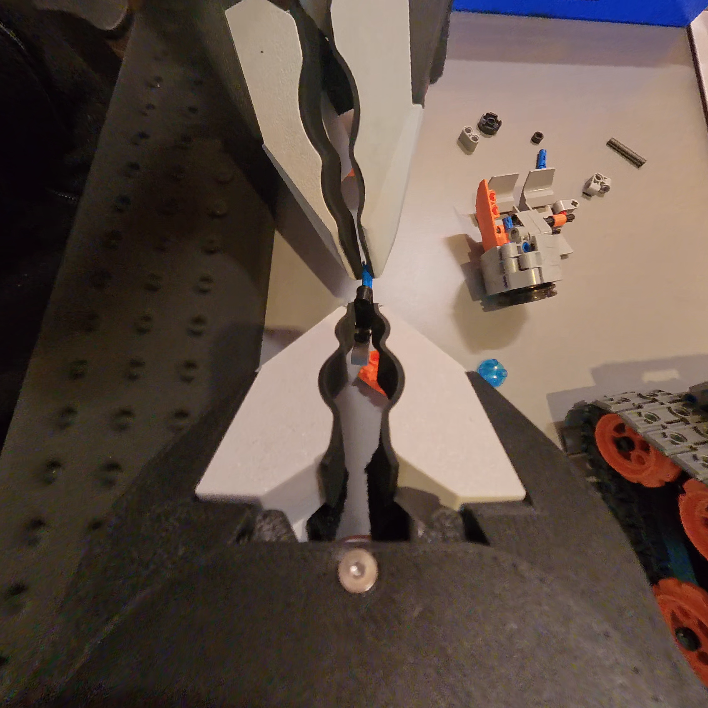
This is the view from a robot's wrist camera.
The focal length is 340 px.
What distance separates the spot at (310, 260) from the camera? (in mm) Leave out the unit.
198
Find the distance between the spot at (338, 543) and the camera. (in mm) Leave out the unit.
55
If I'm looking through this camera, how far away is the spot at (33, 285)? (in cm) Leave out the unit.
17.4
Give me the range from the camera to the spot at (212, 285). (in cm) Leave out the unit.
16.6
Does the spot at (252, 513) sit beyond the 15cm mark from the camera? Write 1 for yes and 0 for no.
0
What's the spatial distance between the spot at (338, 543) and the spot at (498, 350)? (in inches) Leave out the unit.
6.7
